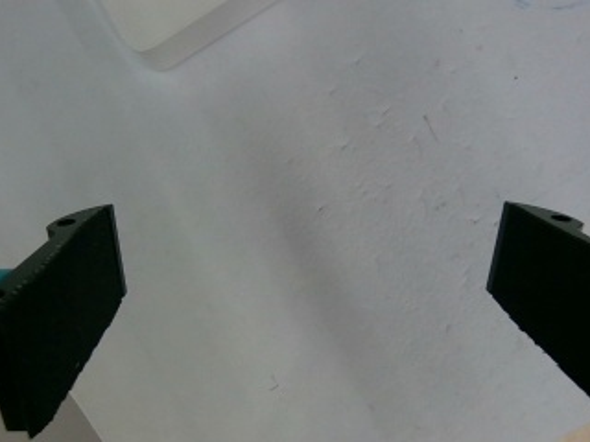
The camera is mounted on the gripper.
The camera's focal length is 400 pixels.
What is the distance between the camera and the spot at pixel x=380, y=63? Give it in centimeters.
20.1

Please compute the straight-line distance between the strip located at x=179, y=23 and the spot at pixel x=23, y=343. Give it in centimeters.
14.9

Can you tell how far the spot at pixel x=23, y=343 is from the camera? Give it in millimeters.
61

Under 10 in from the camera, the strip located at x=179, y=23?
Yes

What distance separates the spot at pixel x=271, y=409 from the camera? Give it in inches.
8.4

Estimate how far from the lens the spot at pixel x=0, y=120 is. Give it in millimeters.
194

